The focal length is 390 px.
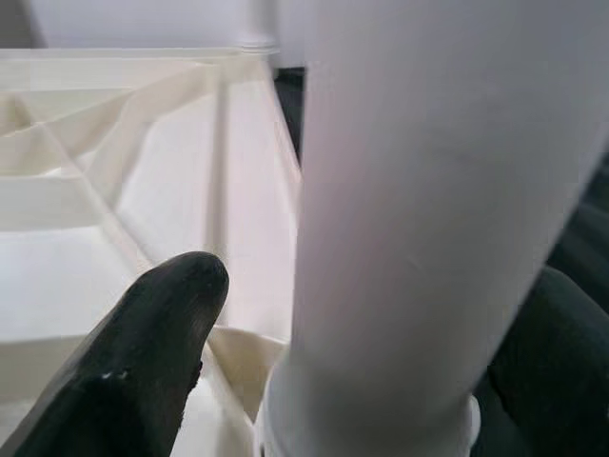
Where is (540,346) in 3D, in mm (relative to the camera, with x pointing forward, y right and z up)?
(67, 41, -21)

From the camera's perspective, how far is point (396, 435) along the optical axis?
6.8 centimetres

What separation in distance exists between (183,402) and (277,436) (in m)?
0.019

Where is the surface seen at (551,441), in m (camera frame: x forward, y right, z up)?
(0.063, 0.040, -0.036)

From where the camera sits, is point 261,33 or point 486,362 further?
point 261,33

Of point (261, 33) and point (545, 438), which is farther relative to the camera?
point (261, 33)

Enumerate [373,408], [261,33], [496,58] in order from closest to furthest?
[496,58]
[373,408]
[261,33]

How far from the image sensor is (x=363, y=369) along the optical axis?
0.062 m

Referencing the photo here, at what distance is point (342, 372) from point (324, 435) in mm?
16

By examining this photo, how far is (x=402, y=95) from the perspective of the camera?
0.048 m

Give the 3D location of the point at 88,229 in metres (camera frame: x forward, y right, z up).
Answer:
(0.199, -0.112, -0.003)

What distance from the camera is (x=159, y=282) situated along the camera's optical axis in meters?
0.074

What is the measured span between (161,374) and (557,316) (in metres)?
0.067

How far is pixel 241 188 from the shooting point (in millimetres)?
243

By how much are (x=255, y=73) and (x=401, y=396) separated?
43.5 centimetres

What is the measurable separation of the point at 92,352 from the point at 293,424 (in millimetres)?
38

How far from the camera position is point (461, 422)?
0.073 meters

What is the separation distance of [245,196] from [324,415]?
177 mm

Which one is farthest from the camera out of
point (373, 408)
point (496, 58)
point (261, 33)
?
point (261, 33)

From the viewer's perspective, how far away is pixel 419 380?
0.205 feet

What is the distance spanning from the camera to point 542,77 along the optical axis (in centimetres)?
4.6

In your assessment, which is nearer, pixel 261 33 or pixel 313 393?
pixel 313 393

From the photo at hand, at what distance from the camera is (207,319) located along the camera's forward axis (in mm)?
79
